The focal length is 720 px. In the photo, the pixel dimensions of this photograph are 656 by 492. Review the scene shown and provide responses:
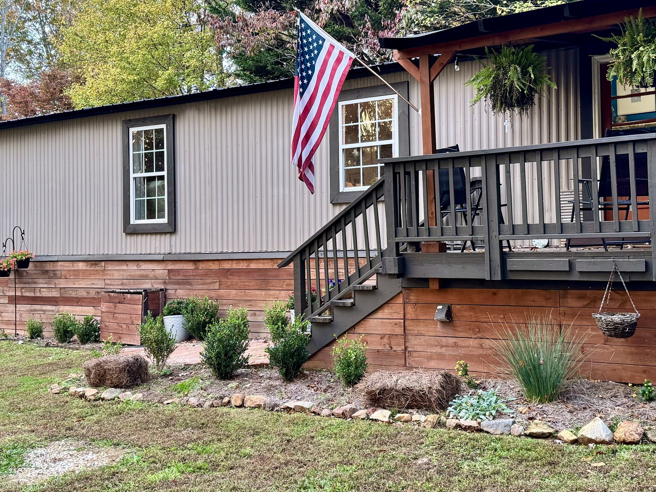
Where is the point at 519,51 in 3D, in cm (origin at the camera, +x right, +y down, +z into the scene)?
(170, -173, 624)

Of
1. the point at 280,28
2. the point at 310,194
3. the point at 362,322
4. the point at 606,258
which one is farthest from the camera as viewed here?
the point at 280,28

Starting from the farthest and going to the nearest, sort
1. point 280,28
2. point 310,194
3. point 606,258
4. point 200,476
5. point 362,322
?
point 280,28
point 310,194
point 362,322
point 606,258
point 200,476

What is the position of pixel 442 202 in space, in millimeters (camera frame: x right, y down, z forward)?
(1043, -393, 6482)

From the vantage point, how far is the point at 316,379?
629 centimetres

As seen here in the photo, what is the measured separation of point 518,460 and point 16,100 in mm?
23607

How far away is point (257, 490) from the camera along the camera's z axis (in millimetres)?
3884

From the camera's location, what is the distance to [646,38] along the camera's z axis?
17.7ft

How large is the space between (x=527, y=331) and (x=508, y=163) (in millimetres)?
1339

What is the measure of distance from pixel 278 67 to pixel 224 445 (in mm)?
13858

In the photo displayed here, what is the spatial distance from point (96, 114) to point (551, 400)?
8.23 m

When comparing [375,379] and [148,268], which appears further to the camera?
[148,268]

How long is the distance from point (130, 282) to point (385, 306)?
5379 mm

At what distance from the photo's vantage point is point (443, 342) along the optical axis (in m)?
6.02

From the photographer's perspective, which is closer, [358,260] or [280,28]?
[358,260]

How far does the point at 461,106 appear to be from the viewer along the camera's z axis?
7.79 m

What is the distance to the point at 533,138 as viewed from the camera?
7315 mm

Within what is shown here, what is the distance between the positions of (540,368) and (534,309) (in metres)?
0.81

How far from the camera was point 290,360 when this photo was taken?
6240 millimetres

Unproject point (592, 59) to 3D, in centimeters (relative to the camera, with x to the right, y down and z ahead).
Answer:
(264, -186, 699)

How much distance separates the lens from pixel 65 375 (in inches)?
294

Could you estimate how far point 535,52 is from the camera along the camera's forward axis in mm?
7111

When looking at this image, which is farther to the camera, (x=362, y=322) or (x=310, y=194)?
(x=310, y=194)
